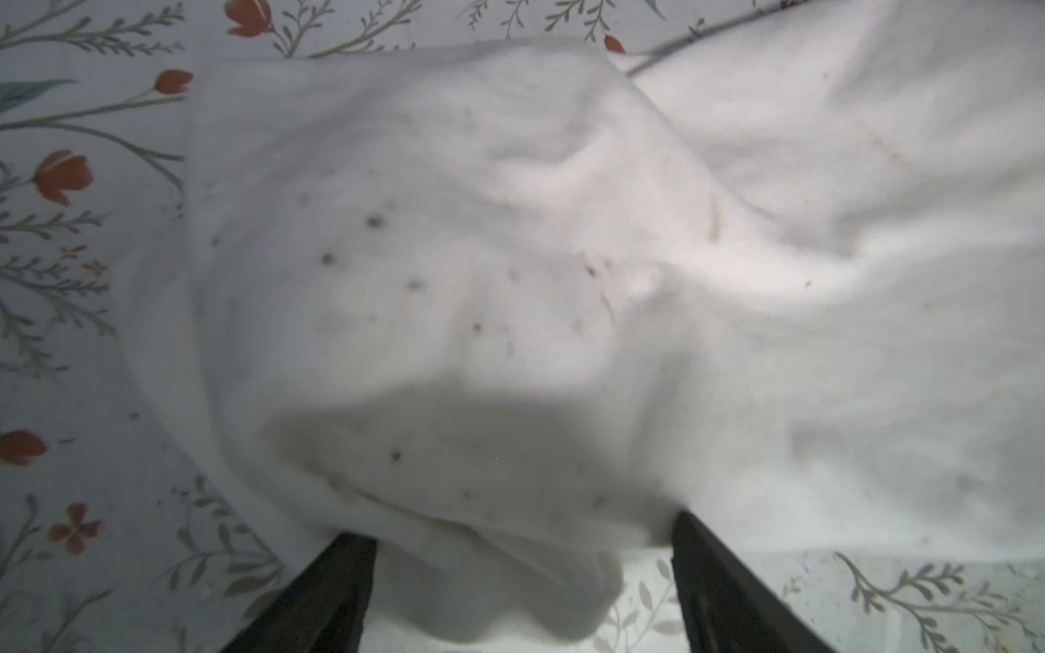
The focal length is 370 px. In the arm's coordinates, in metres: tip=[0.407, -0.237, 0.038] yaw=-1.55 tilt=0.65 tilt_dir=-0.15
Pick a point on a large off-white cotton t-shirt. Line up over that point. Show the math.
Large off-white cotton t-shirt: at (509, 254)
Going straight down, the gripper lands at: (511, 513)
Error right in the picture ≈ -0.005 m
Error up in the picture ≈ 0.063 m
Picture right, in the arm's axes = (cos(yaw), sin(yaw)) = (cos(-1.55), sin(-1.55)) = (0.021, -1.000)
Picture up, in the arm's axes = (-sin(yaw), cos(yaw)) = (1.000, 0.021)
Move = error right × picture right + error up × picture up = -0.005 × (0.021, -1.000) + 0.063 × (1.000, 0.021) = (0.063, 0.006) m
Target = tip + move = (0.407, -0.237) + (0.063, 0.006) = (0.470, -0.231) m
Distance to move = √(0.063² + 0.006²) = 0.063 m
Lined up already (within 0.02 m)? 0.063 ≥ 0.02, so no
